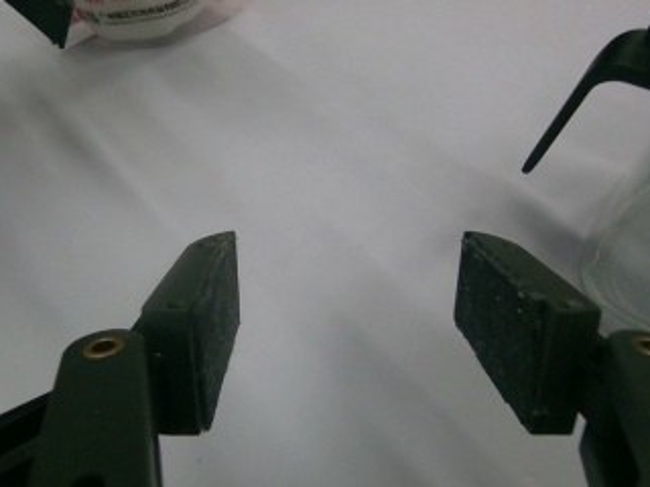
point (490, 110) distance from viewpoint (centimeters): 21
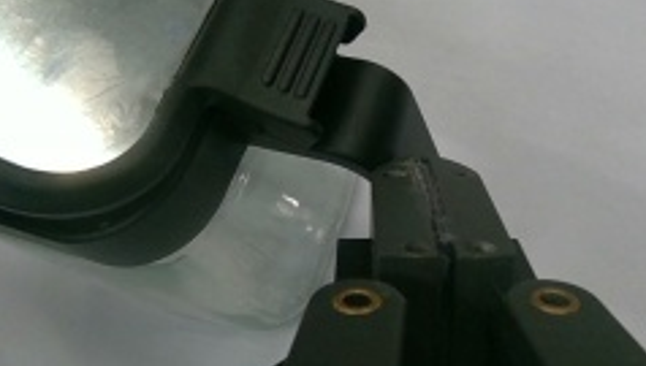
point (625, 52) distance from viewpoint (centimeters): 16
